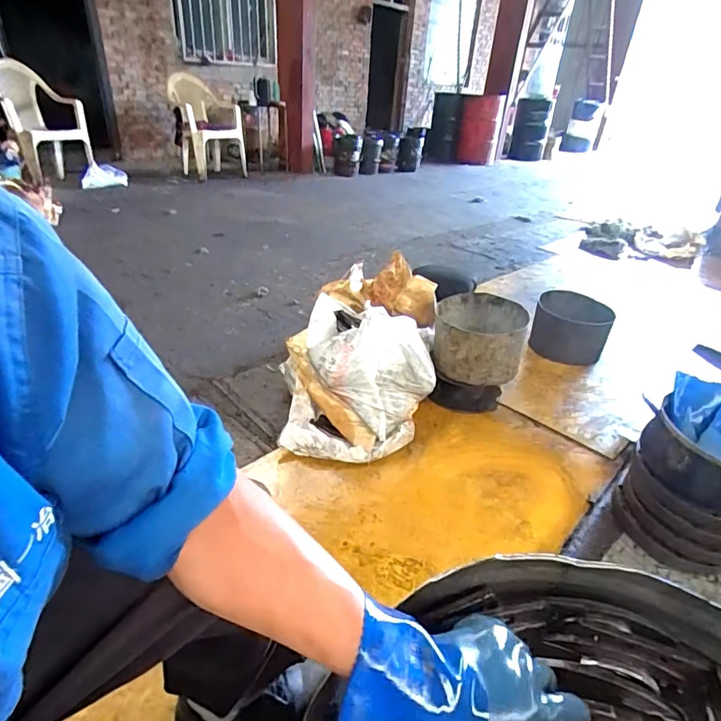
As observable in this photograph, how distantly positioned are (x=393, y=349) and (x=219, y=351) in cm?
75.5

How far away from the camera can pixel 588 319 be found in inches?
67.28

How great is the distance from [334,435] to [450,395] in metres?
0.469

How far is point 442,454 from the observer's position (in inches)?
52.28

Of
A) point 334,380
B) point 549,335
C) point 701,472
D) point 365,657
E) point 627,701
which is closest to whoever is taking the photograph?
point 365,657

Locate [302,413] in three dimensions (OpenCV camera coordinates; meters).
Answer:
(-0.165, 0.149, 1.314)

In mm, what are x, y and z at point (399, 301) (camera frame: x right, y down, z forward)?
(135, -201, 1585)

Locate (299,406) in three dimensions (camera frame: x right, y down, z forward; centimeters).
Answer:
(-17.4, 13.3, 132.7)

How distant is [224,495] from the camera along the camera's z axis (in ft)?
1.160

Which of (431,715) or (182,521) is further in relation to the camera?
(431,715)

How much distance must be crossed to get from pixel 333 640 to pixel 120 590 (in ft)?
0.631

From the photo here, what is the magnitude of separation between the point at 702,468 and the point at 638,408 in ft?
2.015

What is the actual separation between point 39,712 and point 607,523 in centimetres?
109.7

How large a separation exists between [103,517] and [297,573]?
15.0 centimetres

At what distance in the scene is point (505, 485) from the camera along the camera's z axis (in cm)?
123.5

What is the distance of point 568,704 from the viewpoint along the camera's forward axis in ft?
1.353

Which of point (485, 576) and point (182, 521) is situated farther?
point (485, 576)

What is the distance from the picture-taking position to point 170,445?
12.70 inches

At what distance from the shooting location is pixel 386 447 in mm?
1308

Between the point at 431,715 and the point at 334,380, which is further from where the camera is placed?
the point at 334,380

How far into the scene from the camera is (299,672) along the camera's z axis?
759 millimetres

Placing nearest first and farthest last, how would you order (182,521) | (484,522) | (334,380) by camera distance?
(182,521) → (484,522) → (334,380)

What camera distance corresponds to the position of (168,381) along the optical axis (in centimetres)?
32.6
